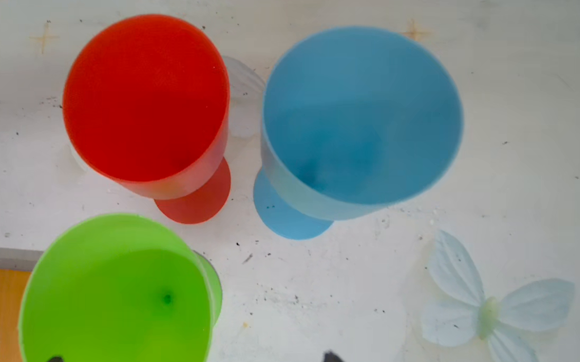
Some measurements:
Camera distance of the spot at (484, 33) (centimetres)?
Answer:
About 39.0 centimetres from the camera.
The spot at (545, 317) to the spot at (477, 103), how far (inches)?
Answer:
roughly 6.6 inches
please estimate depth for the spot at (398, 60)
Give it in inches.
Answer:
I'd estimate 7.5 inches.
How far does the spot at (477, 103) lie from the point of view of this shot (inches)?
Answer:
Roughly 14.7 inches.
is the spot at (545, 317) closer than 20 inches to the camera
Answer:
yes
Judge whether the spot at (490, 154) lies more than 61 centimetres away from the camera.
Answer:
no
